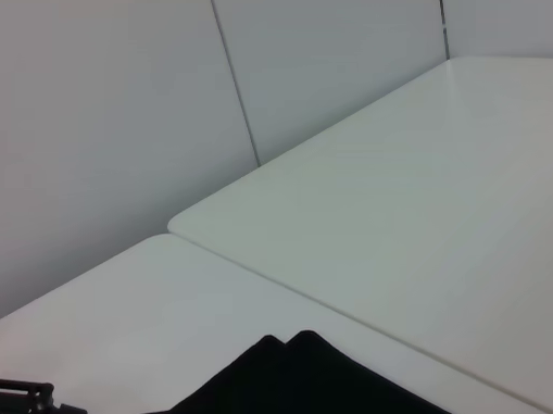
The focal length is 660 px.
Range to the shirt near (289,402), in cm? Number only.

48.1

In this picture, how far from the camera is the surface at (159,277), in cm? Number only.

69.9

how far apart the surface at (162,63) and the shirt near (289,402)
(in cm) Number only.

47.0

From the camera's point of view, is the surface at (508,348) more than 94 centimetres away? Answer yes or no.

No.

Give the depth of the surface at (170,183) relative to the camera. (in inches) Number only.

33.4

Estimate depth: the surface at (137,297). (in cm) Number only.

67.3

